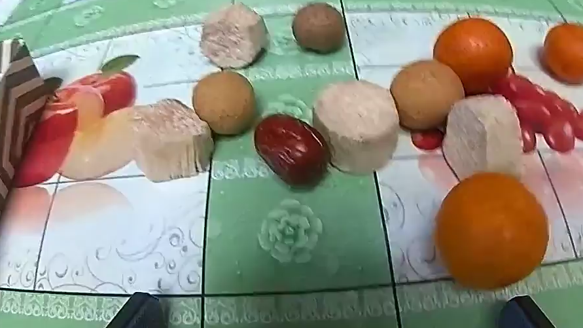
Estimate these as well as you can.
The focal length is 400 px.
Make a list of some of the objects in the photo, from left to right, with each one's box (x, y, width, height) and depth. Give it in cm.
white yam chunk: [131, 99, 82, 83]; 12.7 cm
white yam chunk: [200, 4, 68, 65]; 15.7 cm
red date: [254, 114, 75, 72]; 12.4 cm
white yam chunk: [313, 81, 85, 93]; 12.9 cm
orange fruit: [433, 17, 79, 78]; 13.9 cm
orange fruit: [434, 172, 115, 117]; 9.7 cm
white yam chunk: [443, 95, 82, 85]; 12.0 cm

